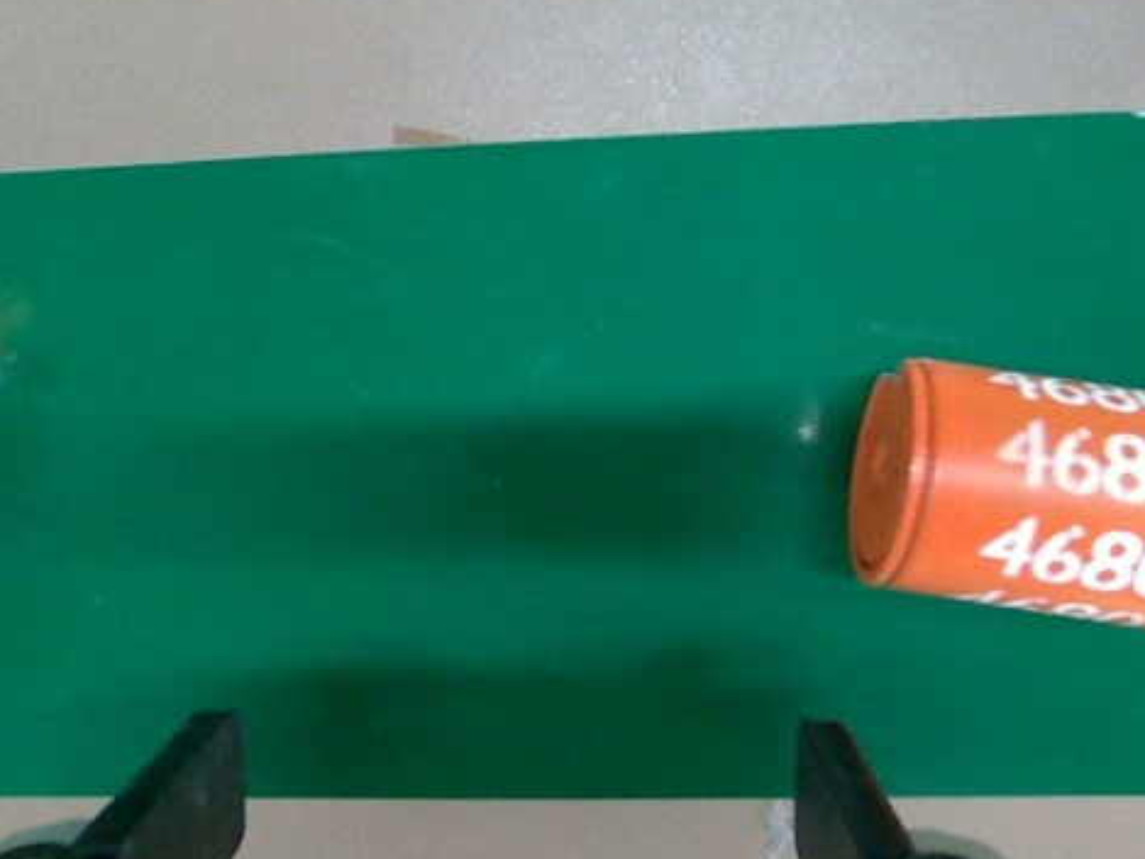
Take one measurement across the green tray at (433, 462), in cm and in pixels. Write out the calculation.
Real size ≈ 14.6 cm
Opposite edges: (581, 141), (585, 793)
Apparent size = √((585 - 581)² + (793 - 141)²) = 652 px
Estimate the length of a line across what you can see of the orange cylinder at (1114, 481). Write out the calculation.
Real size ≈ 4.5 cm
Opposite edges: (1094, 620), (1129, 389)
Apparent size = √((1129 - 1094)² + (620 - 389)²) = 234 px
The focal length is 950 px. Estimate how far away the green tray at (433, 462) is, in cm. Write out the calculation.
Depth = focal length × real size / apparent size = 950 × 14.6 / 652 = 21.3 cm
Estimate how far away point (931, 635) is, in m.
0.207
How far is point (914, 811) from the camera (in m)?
0.288
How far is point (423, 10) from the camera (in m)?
0.265
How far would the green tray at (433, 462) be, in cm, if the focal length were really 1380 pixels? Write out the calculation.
Depth = focal length × real size / apparent size = 1380 × 14.6 / 652 = 30.9 cm
